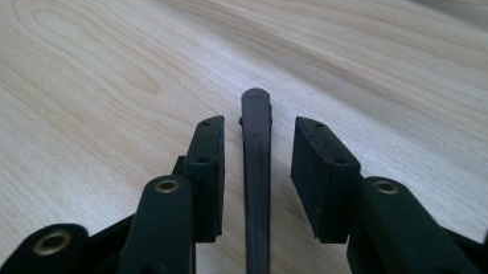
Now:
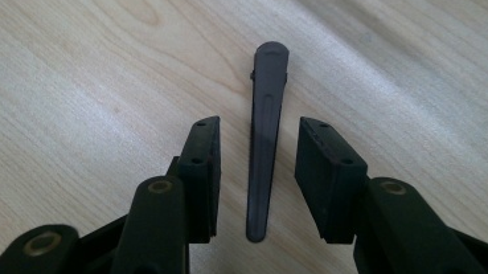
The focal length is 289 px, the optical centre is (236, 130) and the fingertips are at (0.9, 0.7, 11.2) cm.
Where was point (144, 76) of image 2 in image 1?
[144, 133]
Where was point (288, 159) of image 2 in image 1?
[284, 197]
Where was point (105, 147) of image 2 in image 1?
[102, 202]
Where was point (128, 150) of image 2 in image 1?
[126, 203]
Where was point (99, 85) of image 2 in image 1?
[103, 145]
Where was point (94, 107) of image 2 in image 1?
[97, 166]
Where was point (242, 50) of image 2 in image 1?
[231, 105]
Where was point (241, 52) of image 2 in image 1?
[230, 106]
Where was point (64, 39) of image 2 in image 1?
[76, 110]
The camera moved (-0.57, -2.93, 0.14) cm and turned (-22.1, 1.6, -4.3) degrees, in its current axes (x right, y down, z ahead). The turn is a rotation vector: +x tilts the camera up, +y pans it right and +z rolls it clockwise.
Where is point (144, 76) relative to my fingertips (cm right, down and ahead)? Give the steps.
In image 1: (144, 133)
Lens distortion: small
Without the rotation = (144, 133) rotated by (22.1, -1.6, 4.3) degrees = (132, 7)
Parallax in y = 7 - 76 = -69 px
Pixels from centre = 7 - 130 = -123 px
Depth = (focal length × move down - pixels from centre × move ahead) / parallax = (289 × (-2.93) - (-123) × 0.14) / (-69) = (-846.77 - (-17.22)) / (-69) = -829.55 / (-69) = 12.0 cm
Right of the camera = (x - centre x) × depth / focal length = (144 - 236) × 12.0 / 289 = -3.8 cm
Down from the camera = (y - centre y) × depth / focal length = (76 - 130) × 12.0 / 289 = -2.2 cm
From the fingertips = (right, down, depth) - fingertips = (-3.8, -2.2, 12.0) - (0.9, 0.7, 11.2) = (-4.7, -2.9, 0.8) cm
Between the fingers? no
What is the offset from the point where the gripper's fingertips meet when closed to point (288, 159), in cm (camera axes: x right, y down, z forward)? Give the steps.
In image 1: (284, 197)
Lens distortion: small
Without the rotation = (284, 197) rotated by (22.1, -1.6, 4.3) degrees = (274, 87)
Parallax in y = 87 - 159 = -72 px
Pixels from centre = 87 - 130 = -43 px
Depth = (focal length × move down - pixels from centre × move ahead) / parallax = (289 × (-2.93) - (-43) × 0.14) / (-72) = (-846.77 - (-6.02)) / (-72) = -840.75 / (-72) = 11.7 cm
Right of the camera = (x - centre x) × depth / focal length = (288 - 236) × 11.7 / 289 = 2.1 cm
Down from the camera = (y - centre y) × depth / focal length = (159 - 130) × 11.7 / 289 = 1.2 cm
From the fingertips = (right, down, depth) - fingertips = (2.1, 1.2, 11.7) - (0.9, 0.7, 11.2) = (1.2, 0.5, 0.5) cm
Between the fingers? yes
